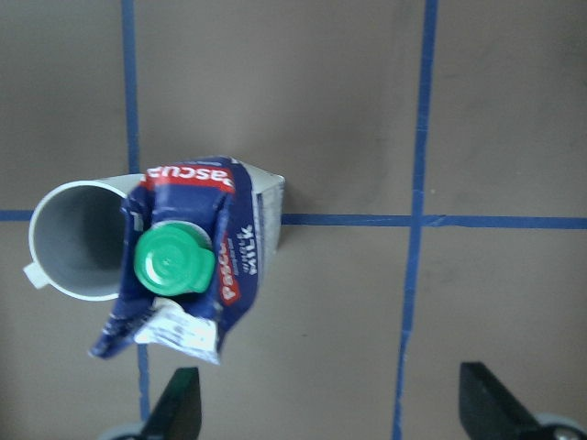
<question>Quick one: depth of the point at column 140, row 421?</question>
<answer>Looks like 16.4 in.</answer>
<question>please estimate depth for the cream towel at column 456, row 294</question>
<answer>No cream towel in view, so I can't say.</answer>
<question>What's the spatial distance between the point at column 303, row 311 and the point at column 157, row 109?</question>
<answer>Around 8.5 in.</answer>
